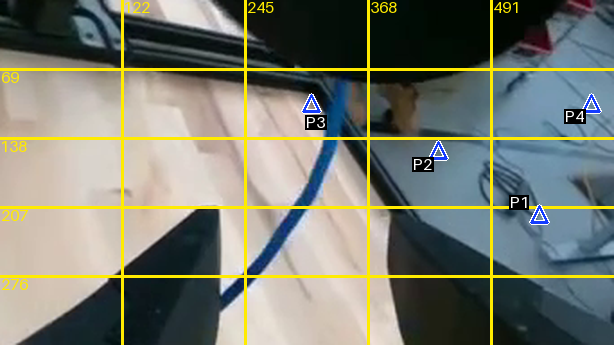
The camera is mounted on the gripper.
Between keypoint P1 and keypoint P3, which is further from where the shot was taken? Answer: keypoint P1
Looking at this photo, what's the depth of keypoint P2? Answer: 271.9 cm
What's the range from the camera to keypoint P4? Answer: 425.5 cm
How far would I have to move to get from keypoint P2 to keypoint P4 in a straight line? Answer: 211.3 cm
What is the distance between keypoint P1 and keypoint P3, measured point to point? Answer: 230.9 cm
